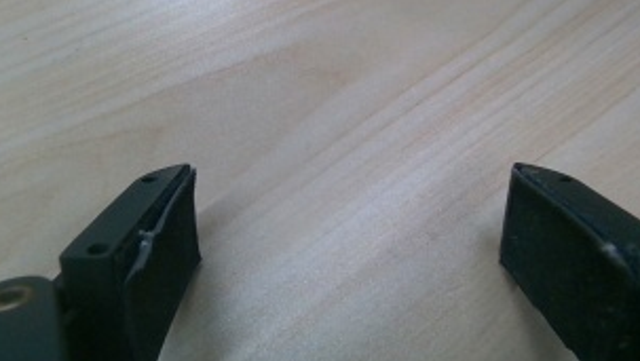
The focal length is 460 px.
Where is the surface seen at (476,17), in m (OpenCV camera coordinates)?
(0.049, -0.051, 0.143)

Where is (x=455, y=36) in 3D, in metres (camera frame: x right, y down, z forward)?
(0.041, -0.044, 0.139)

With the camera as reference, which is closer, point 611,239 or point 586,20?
point 611,239

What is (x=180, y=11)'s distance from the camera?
0.457 feet

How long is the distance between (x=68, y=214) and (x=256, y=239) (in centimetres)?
4.6

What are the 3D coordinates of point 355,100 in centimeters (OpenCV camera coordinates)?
(1.0, -2.2, 12.7)

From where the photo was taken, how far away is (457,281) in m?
0.105

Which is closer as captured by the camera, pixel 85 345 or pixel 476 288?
pixel 85 345

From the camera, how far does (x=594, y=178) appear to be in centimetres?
11.8

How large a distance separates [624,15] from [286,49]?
4.24 inches

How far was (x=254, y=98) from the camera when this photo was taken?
0.412 feet

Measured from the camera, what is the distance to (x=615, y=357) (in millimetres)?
67

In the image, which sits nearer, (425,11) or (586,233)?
(586,233)

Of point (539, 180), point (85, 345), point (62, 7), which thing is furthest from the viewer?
point (62, 7)

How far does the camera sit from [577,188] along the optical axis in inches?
3.21

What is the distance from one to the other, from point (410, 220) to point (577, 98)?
63mm

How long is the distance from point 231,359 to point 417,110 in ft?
0.256

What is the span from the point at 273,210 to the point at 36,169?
61 millimetres

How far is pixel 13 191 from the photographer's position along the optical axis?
11.0 centimetres

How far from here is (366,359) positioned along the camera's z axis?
9.7cm

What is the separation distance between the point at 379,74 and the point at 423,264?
5.6 centimetres

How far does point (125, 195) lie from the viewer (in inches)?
3.07

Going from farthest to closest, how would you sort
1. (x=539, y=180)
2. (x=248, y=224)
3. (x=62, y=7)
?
1. (x=62, y=7)
2. (x=248, y=224)
3. (x=539, y=180)
